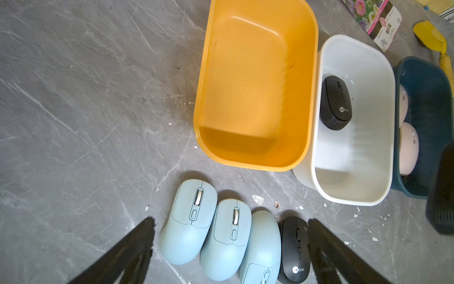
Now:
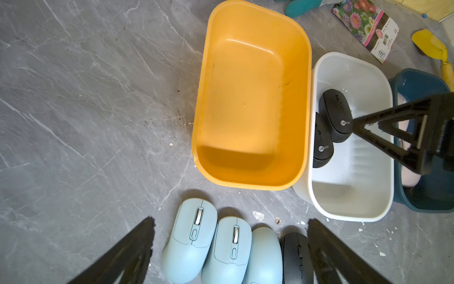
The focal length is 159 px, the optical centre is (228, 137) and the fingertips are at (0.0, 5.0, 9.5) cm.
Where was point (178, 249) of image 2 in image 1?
[177, 229]
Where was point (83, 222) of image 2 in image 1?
[76, 201]
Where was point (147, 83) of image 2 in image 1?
[144, 58]
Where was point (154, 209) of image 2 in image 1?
[151, 190]
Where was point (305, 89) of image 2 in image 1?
[310, 72]
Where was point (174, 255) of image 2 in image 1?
[172, 235]
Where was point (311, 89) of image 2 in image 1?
[317, 72]
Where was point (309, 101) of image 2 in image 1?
[314, 85]
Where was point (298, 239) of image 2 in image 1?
[297, 223]
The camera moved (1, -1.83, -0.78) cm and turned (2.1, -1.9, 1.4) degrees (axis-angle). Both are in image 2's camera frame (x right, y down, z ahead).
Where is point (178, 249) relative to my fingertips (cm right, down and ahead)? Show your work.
In image 1: (177, 229)
Lens distortion: small, but non-square pixels can throw off triangulation
Depth ≈ 20.3 cm
Right of the camera ≈ -6.4 cm
Down from the camera ≈ 13.4 cm
From the fingertips = (right, down, depth) − fingertips = (-6.4, 13.4, 20.3) − (0.0, 5.0, 9.5) = (-6.4, 8.4, 10.8) cm
Would closing now pinch that exact spot? no
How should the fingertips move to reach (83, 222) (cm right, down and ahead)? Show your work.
In image 1: (76, 201)
Lens distortion: small, but non-square pixels can throw off triangulation
Depth ≈ 21.1 cm
Right of the camera ≈ -19.3 cm
Down from the camera ≈ 10.5 cm
From the fingertips = (right, down, depth) − fingertips = (-19.3, 10.5, 21.1) − (0.0, 5.0, 9.5) = (-19.3, 5.5, 11.6) cm
Would closing now pinch that exact spot? no
